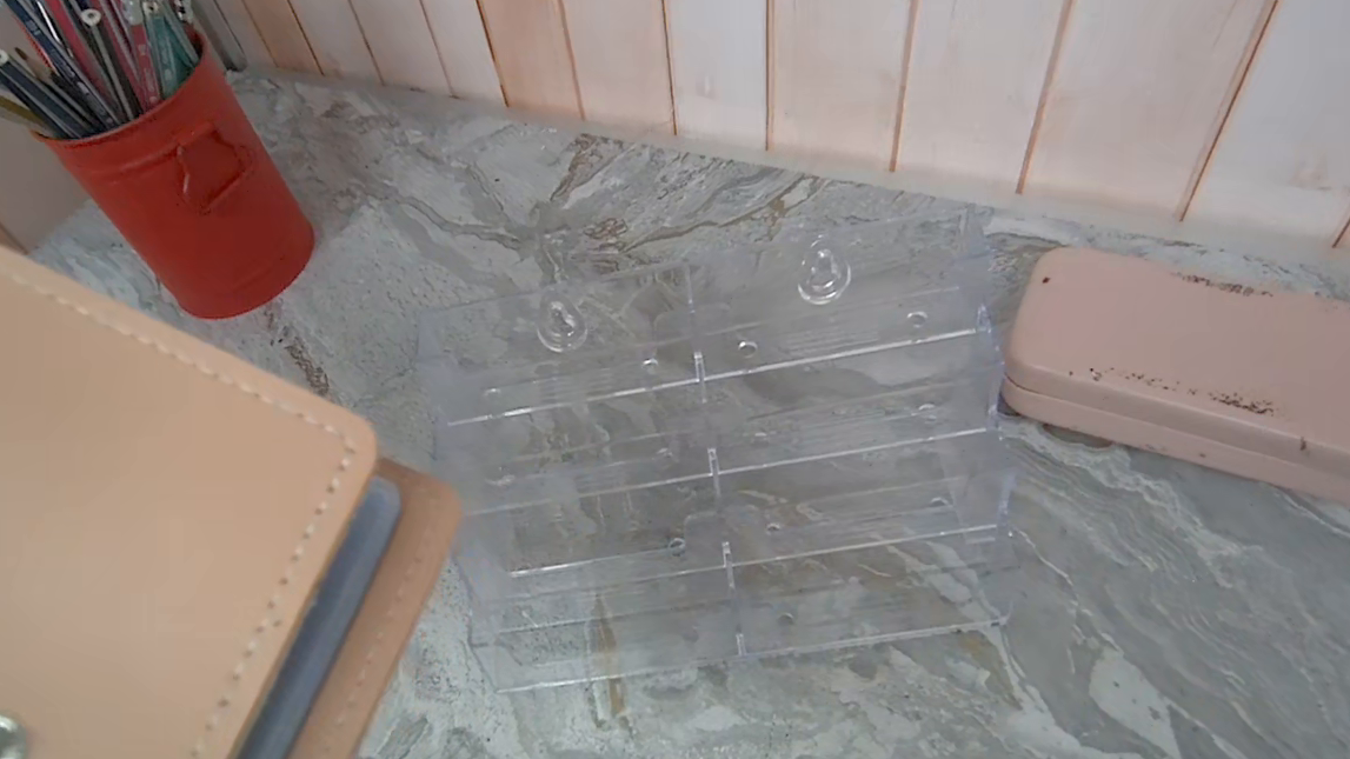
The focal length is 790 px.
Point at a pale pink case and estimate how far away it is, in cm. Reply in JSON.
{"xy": [1269, 388], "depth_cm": 29.3}
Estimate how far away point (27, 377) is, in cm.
10.5
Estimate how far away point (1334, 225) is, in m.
0.374
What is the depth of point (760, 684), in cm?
29.8
